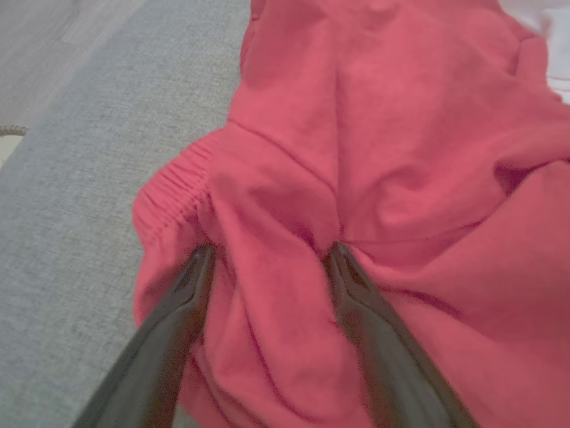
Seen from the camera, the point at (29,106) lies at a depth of 22.7 in.
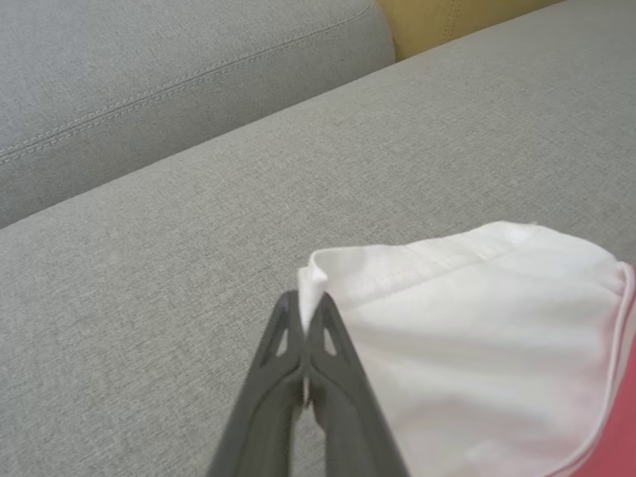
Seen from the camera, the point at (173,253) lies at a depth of 8.4 in.
